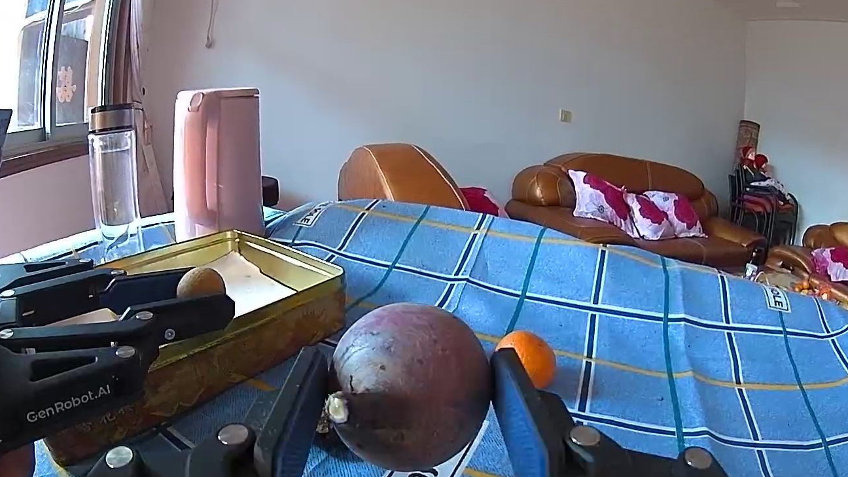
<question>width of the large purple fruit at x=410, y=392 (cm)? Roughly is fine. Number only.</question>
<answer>4</answer>
